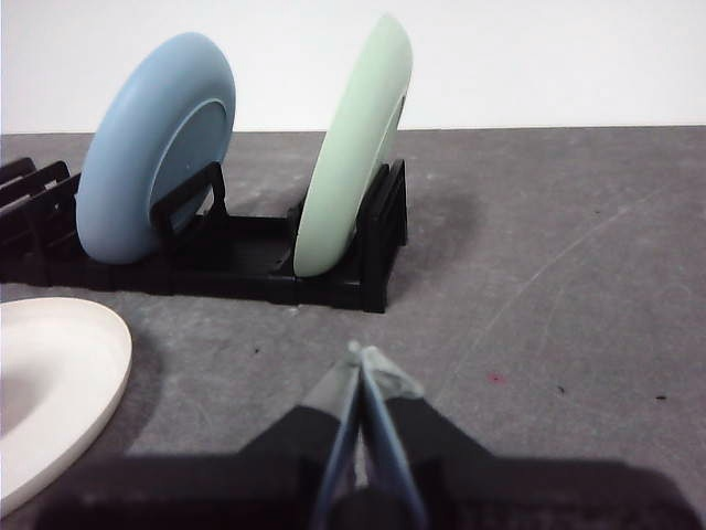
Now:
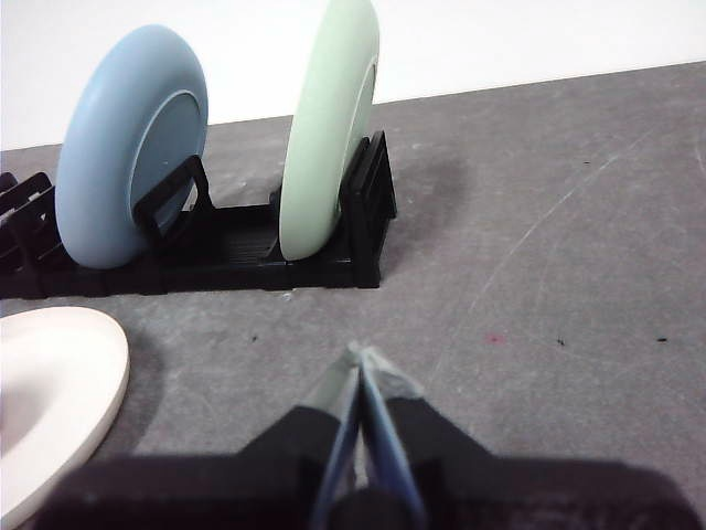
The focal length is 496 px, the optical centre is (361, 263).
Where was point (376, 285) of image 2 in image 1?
[382, 310]
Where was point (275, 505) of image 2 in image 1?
on the gripper
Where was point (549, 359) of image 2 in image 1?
[549, 405]
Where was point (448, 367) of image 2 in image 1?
[448, 401]
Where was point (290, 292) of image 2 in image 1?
[296, 307]
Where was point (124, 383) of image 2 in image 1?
[124, 382]
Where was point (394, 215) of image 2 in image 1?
[404, 243]
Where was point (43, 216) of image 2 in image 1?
[56, 206]
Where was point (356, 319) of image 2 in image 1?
[360, 343]
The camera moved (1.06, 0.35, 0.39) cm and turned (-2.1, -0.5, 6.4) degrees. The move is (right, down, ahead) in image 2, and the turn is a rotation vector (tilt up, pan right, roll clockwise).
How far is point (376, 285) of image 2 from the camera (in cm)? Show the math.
In image 1: (382, 310)
Lens distortion: small
Corrected for the turn = (382, 310) rotated by (2.1, 0.5, -6.4) degrees = (390, 289)
Shift in x = 390 − 376 = 14 px
Pixels from centre = 390 − 361 = 29 px
Depth = (focal length × move right − pixels from centre × move ahead) ÷ shift = (496 × 1.06 − 29 × 0.39) ÷ 14 = (525.76 − 11.31) ÷ 14 = 514.45 ÷ 14 = 36.7 cm
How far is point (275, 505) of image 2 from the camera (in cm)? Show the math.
In image 1: it moves with the camera, so can't triangulate
Estimated depth ≈ 5.2 cm
